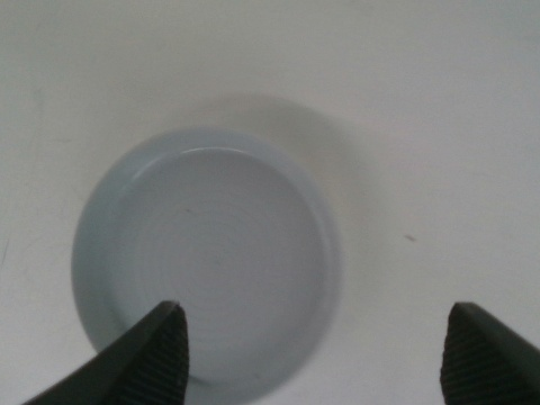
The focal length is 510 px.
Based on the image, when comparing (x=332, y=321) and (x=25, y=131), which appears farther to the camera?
(x=25, y=131)

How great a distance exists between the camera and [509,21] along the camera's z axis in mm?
307

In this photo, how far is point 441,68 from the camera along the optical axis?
1.028 ft

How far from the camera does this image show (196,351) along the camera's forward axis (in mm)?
329

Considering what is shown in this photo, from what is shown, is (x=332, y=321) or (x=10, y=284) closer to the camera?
(x=332, y=321)

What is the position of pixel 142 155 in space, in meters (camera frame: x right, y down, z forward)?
(-0.086, -0.032, 0.346)

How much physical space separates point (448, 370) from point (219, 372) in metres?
0.24

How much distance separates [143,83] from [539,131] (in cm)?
25.6

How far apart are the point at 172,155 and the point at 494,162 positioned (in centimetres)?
20.2

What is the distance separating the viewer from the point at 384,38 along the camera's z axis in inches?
12.64

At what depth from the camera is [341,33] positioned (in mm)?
326

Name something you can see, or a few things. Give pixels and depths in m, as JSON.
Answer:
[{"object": "grey bowl", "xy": [207, 258], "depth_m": 0.332}]

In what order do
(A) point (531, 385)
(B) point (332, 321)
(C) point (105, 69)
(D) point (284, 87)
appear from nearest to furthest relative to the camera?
1. (A) point (531, 385)
2. (B) point (332, 321)
3. (D) point (284, 87)
4. (C) point (105, 69)

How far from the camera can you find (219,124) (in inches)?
13.36

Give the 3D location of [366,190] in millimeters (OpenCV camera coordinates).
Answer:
(60, -7, 318)

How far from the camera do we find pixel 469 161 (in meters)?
0.31

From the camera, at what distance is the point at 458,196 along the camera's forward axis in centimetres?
30.7

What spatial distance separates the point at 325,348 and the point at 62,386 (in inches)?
9.89
